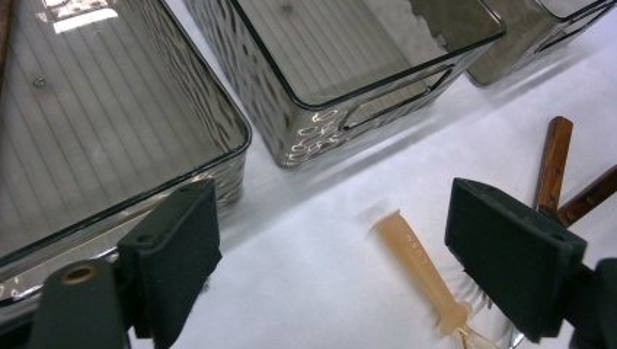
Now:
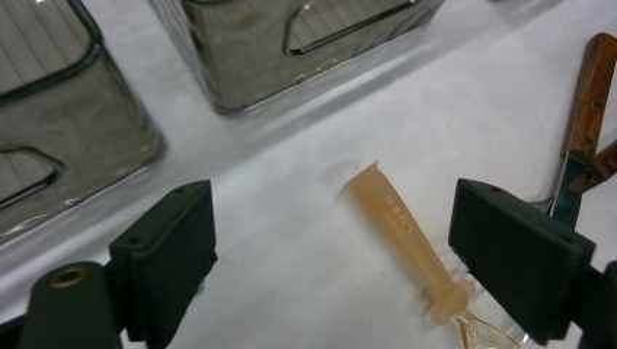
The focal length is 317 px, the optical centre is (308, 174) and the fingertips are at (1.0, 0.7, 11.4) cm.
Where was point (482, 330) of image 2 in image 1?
[478, 342]
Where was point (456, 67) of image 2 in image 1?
[453, 137]
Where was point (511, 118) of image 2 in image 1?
[495, 178]
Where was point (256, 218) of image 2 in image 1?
[307, 248]
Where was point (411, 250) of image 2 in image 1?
[425, 277]
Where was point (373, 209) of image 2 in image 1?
[396, 244]
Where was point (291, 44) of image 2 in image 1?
[345, 124]
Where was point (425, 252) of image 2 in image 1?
[435, 279]
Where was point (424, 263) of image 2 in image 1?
[434, 287]
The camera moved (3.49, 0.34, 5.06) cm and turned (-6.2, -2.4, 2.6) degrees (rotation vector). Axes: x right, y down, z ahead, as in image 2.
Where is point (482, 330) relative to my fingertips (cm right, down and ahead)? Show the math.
Same point in image 1: (478, 342)
Lens distortion: small
Corrected for the turn = (478, 342) rotated by (6.2, 2.4, -2.6) degrees = (493, 296)
Disparity in y = 296 - 330 = -34 px
Pixels from centre = 296 - 174 = 122 px
Depth = (focal length * move down - pixels from centre * move ahead) / disparity = (317 * 0.34 - 122 * 5.06) / (-34) = (107.78 - 617.32) / (-34) = -509.54 / (-34) = 15.0 cm
Right of the camera = (x - centre x) * depth / focal length = (482 - 308) * 15.0 / 317 = 8.2 cm
Down from the camera = (y - centre y) * depth / focal length = (330 - 174) * 15.0 / 317 = 7.4 cm
Offset = (right, down, depth) - fingertips = (8.2, 7.4, 15.0) - (1.0, 0.7, 11.4) = (7.2, 6.7, 3.6) cm
Between the fingers? no
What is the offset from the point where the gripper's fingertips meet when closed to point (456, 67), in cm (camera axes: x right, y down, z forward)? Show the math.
Same point in image 1: (453, 137)
Lens distortion: small
Corrected for the turn = (453, 137) rotated by (6.2, 2.4, -2.6) degrees = (470, 93)
Disparity in y = 93 - 67 = 26 px
Pixels from centre = 93 - 174 = -81 px
Depth = (focal length * move down - pixels from centre * move ahead) / disparity = (317 * 0.34 - (-81) * 5.06) / 26 = (107.78 - (-409.86)) / 26 = 517.64 / 26 = 19.9 cm
Right of the camera = (x - centre x) * depth / focal length = (456 - 308) * 19.9 / 317 = 9.3 cm
Down from the camera = (y - centre y) * depth / focal length = (67 - 174) * 19.9 / 317 = -6.7 cm
Offset = (right, down, depth) - fingertips = (9.3, -6.7, 19.9) - (1.0, 0.7, 11.4) = (8.3, -7.4, 8.5) cm
Between the fingers? no
